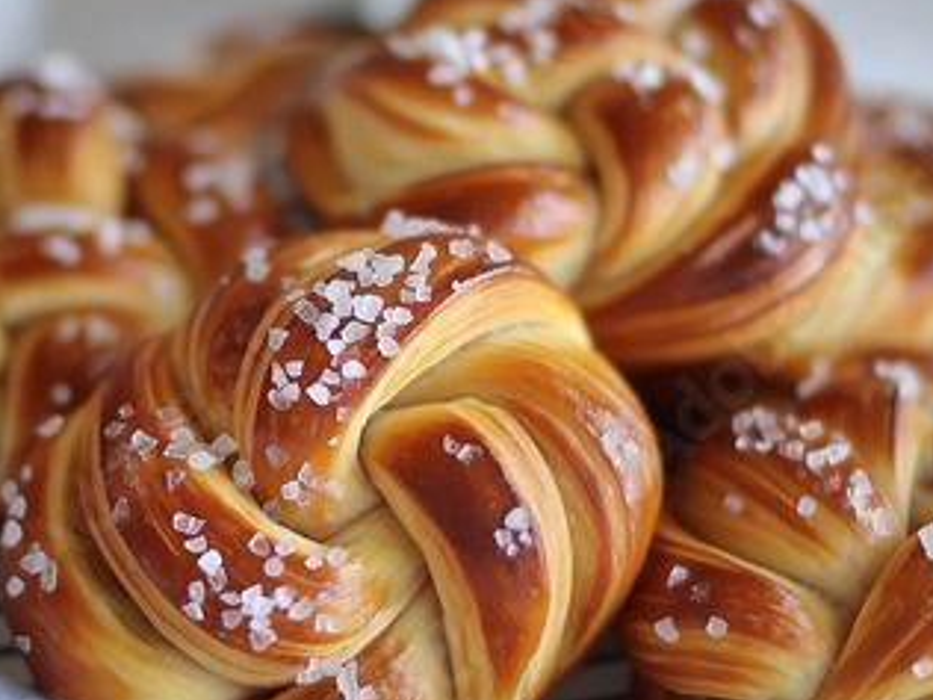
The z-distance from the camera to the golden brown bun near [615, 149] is 18 inches.
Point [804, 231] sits 18 inches from the camera.
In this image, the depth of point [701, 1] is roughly 19 inches.
